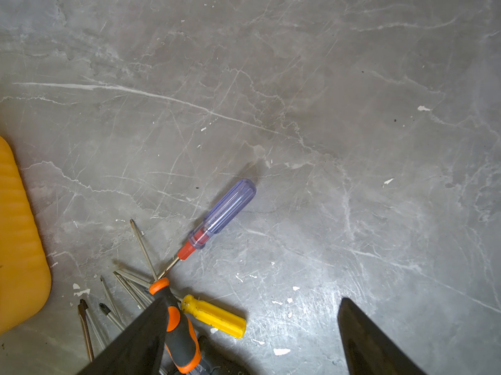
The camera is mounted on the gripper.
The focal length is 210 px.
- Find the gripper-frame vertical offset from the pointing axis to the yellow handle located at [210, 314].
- 10.8 cm down
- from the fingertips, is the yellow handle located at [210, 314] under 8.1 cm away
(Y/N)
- N
